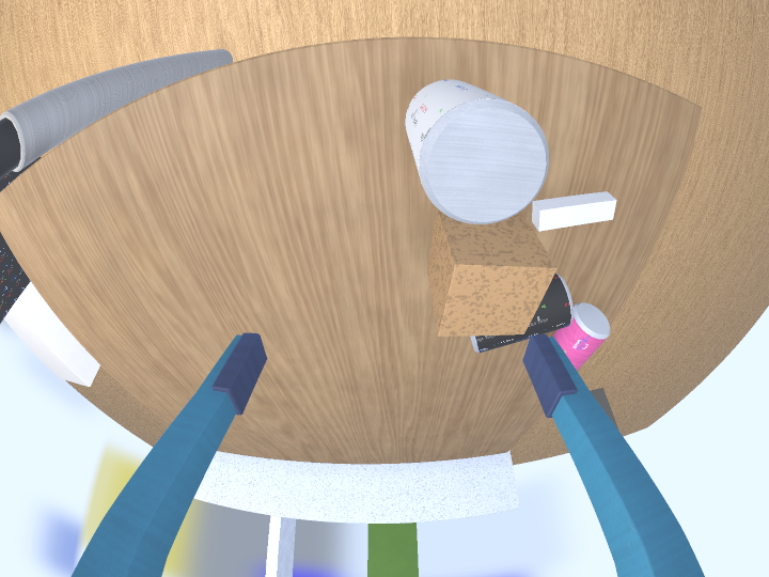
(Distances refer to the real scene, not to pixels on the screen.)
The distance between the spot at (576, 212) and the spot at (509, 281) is 4.8 inches.
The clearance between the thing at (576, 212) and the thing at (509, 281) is 0.6 inches.
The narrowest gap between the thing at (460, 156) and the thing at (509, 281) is 1.7 inches.
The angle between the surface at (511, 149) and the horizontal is 0°.
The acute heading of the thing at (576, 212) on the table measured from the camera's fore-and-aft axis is 77°.
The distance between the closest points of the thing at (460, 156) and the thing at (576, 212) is 3.2 inches.
